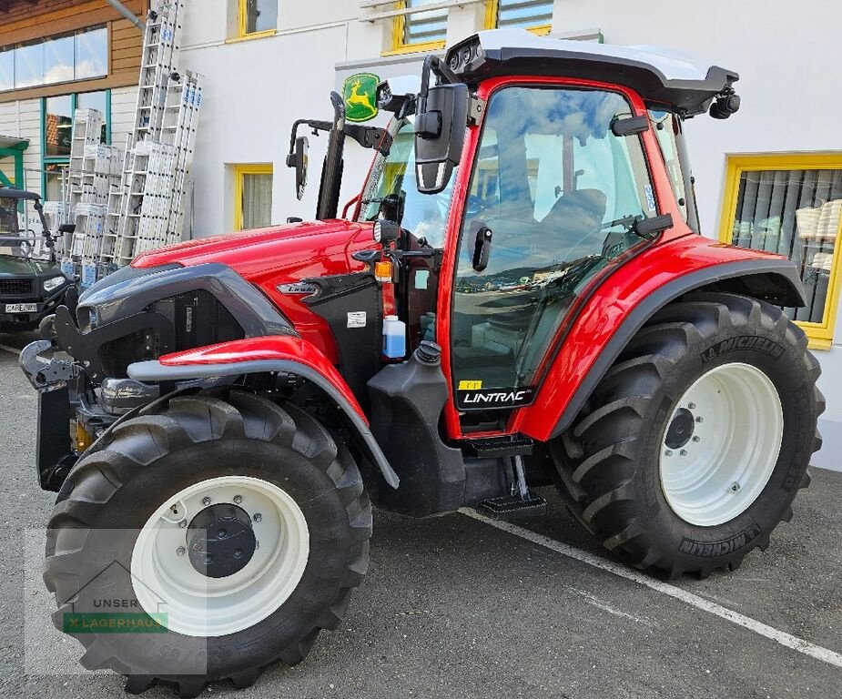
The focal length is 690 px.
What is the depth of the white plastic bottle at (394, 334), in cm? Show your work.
Endpoints: (394, 315), (394, 359)
Real span ≈ 19.2 cm
Span in the image = 359 - 315 = 44 px
Depth = focal length × real span / span in the image = 690 × 19.2 / 44 = 301.1 cm
